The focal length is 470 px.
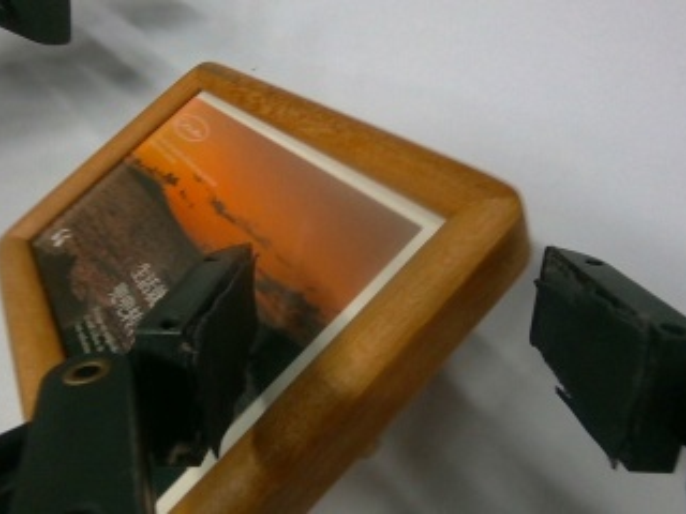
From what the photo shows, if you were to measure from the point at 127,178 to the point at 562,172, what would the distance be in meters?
0.163

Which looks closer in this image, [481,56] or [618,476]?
[618,476]

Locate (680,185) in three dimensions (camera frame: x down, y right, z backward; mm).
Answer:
(-23, 110, -150)

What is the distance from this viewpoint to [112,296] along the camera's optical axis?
0.493 feet

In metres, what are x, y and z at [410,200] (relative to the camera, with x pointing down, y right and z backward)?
(-0.015, 0.018, -0.123)

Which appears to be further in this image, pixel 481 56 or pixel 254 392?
pixel 481 56

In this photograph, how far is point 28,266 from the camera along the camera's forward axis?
172mm

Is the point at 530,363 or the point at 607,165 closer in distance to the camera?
the point at 530,363

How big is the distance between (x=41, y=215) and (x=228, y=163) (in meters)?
0.087

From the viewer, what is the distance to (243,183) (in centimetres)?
15.5

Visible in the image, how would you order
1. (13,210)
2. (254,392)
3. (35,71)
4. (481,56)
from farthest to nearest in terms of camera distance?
(35,71)
(13,210)
(481,56)
(254,392)

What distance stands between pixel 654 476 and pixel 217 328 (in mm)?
117

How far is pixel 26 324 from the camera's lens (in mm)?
149

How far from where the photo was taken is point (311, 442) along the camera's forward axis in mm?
95

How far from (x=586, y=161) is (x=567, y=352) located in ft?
0.326

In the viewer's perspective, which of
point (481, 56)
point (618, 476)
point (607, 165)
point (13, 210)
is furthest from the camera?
point (13, 210)

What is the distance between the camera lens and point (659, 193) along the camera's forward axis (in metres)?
0.150

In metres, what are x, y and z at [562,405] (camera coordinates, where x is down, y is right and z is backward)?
(0.042, 0.063, -0.131)

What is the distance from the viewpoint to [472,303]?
0.354 feet

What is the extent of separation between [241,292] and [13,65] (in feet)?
0.972

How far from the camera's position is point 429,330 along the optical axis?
4.04 inches

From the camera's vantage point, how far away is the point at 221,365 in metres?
0.076

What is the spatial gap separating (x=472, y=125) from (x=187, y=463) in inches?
6.14
